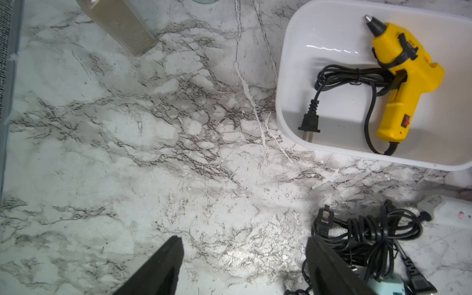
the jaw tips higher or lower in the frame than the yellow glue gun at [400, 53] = Lower.
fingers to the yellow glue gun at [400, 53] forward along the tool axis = 16.5 centimeters.
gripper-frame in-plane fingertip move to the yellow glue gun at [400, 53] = 19.3 centimeters to the right / 9.6 centimeters up.
